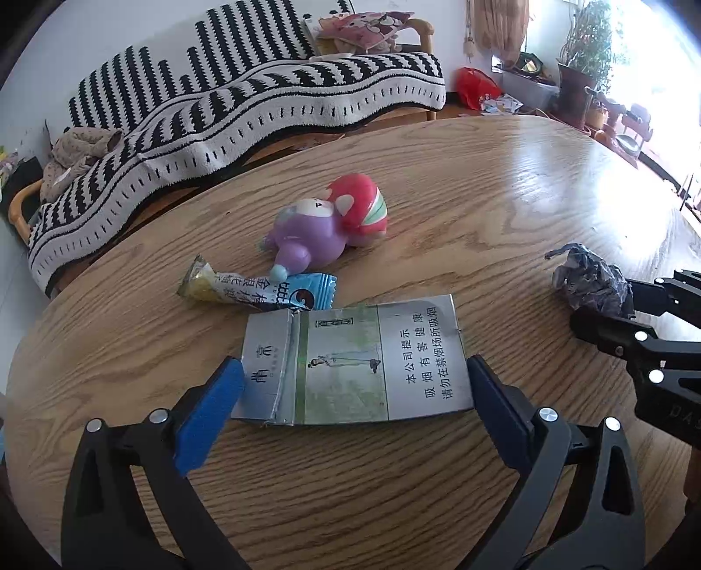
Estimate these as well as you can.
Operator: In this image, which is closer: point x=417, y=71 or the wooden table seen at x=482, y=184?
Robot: the wooden table seen at x=482, y=184
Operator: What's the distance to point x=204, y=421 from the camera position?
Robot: 7 centimeters
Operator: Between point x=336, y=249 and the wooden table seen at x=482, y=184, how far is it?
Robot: 16 centimeters
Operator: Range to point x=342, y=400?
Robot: 10 centimeters
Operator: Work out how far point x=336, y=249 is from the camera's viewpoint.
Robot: 14 centimeters
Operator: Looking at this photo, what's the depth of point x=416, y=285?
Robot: 15 centimeters
